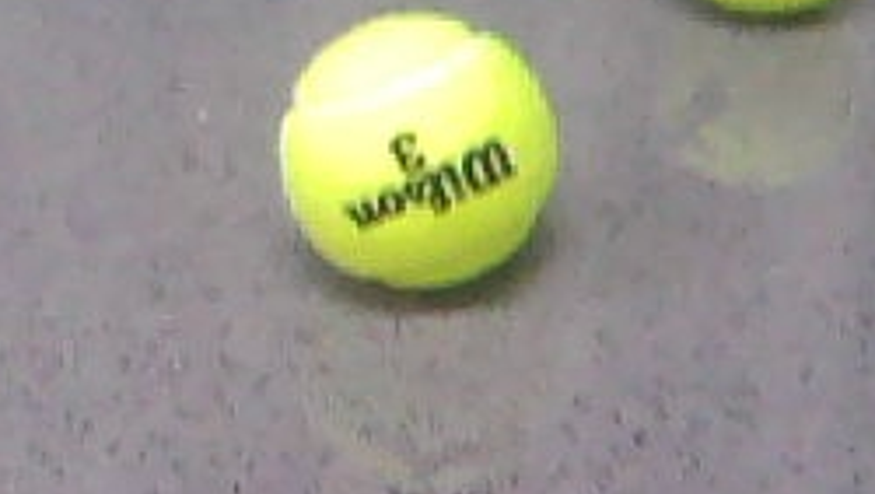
I'd like to know the width of the tennis ball at column 421, row 127. Use a full sentence.
The span of the tennis ball at column 421, row 127 from edge to edge is 6.2 centimetres.
